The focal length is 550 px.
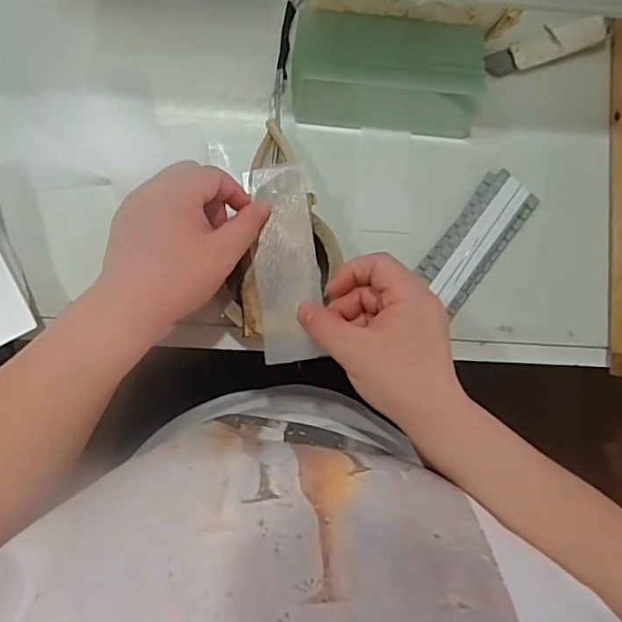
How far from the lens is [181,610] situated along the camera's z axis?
0.757 ft

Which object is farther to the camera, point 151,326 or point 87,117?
point 87,117

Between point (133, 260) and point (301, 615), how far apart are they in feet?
0.68

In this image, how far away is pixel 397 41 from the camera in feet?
1.37

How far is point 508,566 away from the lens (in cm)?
30.1

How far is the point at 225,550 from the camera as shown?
0.853 feet

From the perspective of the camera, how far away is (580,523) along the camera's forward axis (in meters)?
0.36

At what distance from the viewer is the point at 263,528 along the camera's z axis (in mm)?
276

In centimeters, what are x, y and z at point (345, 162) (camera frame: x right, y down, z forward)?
(2.6, -11.8, 43.5)

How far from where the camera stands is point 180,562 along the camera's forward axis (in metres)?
0.25

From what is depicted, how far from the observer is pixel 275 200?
15.07 inches

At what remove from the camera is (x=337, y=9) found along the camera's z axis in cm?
38.6

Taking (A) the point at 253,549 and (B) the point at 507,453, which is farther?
(B) the point at 507,453

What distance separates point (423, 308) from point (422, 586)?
0.15 metres

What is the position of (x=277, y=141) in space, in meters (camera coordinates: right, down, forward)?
(-0.025, -0.126, 0.402)

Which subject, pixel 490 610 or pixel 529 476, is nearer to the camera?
pixel 490 610

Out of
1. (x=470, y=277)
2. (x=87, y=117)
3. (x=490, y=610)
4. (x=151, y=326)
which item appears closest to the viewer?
(x=490, y=610)

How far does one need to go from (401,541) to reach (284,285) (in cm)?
17.7

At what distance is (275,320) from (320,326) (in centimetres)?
3.7

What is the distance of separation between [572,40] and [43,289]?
45.9cm

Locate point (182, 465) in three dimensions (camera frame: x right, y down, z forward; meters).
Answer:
(-0.073, 0.086, 0.306)

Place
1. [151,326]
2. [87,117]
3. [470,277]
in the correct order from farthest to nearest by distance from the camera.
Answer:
[470,277] > [87,117] > [151,326]
